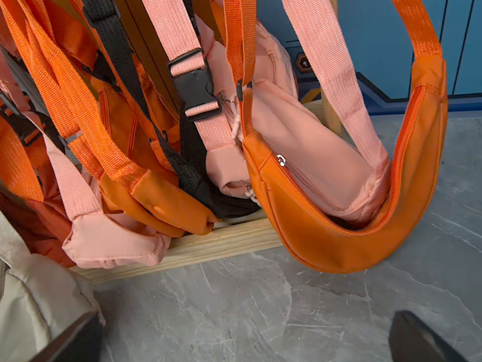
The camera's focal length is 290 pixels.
What distance is the orange bag seen at (335, 248) from the camera at?
Answer: 328 mm
So is the black slider buckle seen at (195, 86) left of the fingers, or right of them?
Answer: left
Lateral offset, tool tip to the orange bag seen at (335, 248)?
Answer: right: 98 mm
